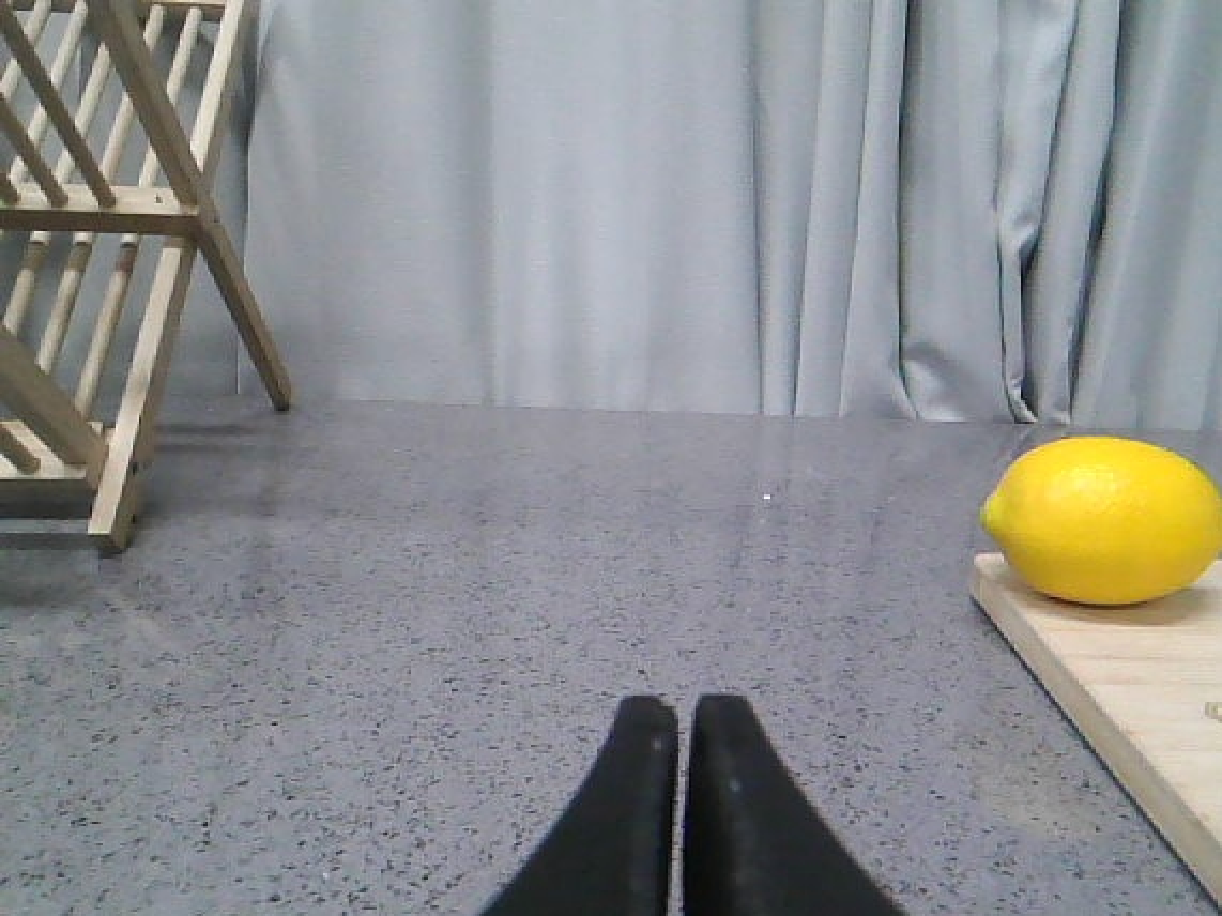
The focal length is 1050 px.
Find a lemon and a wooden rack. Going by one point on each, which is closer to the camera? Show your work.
Lemon: at (1101, 518), depth ≈ 38.1 cm
Wooden rack: at (58, 118), depth ≈ 48.1 cm
Depths: 38.1 < 48.1
Closer to the camera: lemon
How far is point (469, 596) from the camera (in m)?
0.44
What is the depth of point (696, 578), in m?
0.47
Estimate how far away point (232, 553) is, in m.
0.48
